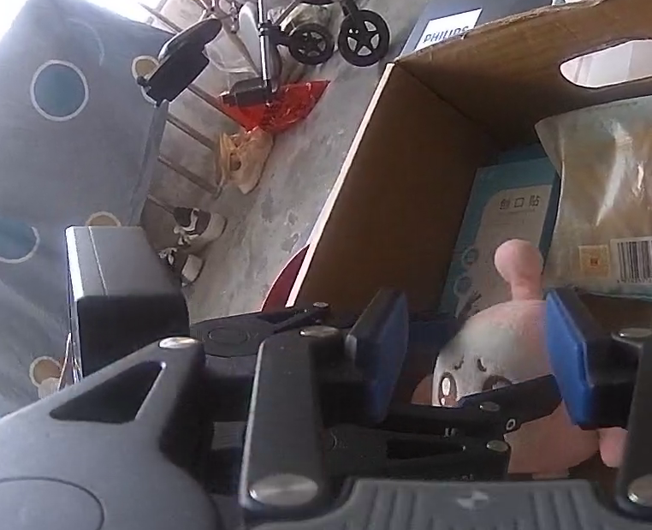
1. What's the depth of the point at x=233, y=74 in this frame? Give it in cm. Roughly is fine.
roughly 245 centimetres
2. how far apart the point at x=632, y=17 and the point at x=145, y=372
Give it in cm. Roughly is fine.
roughly 31 centimetres
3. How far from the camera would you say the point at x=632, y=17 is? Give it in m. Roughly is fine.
roughly 0.29 metres
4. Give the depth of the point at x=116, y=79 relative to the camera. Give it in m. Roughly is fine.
roughly 2.51 metres
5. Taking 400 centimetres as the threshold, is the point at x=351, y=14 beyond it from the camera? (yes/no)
no
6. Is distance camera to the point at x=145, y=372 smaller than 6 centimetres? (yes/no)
no
